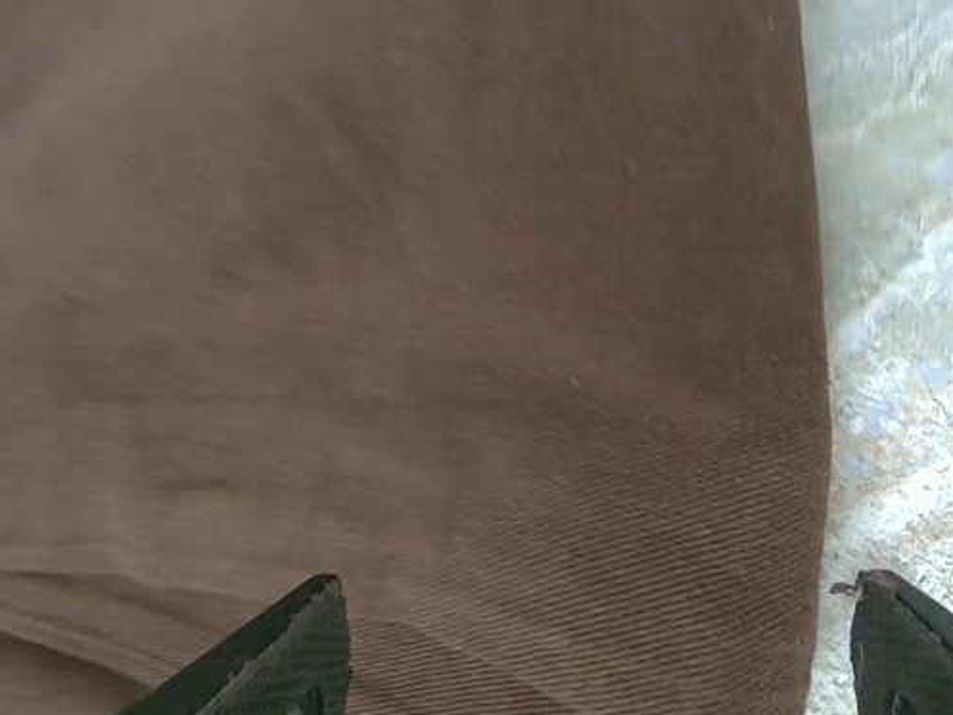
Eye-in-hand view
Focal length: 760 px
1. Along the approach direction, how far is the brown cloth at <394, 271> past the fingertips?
approx. 8.2 centimeters
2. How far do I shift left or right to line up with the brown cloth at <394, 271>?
left 4.4 centimeters
